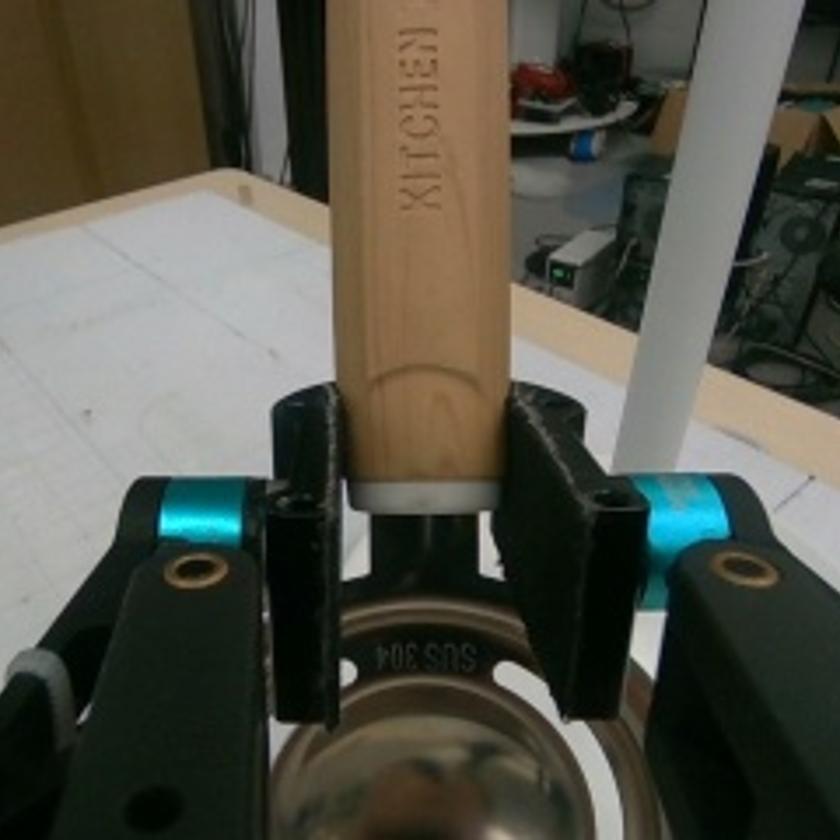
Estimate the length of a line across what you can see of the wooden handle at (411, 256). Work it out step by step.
Physical size: about 2.3 cm
Endpoints: (335, 258), (506, 255)
Size in pixels = sqrt((506 - 335)^2 + (258 - 255)^2) = 171 px
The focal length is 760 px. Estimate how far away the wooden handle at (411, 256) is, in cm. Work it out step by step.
Depth = focal length * physical size / size in pixels = 760 * 2.3 / 171 = 10.2 cm
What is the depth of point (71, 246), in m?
0.651
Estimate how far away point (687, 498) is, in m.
0.081
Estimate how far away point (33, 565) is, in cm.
33.6
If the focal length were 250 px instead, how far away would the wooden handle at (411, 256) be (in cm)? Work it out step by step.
Depth = focal length * physical size / size in pixels = 250 * 2.3 / 171 = 3.4 cm
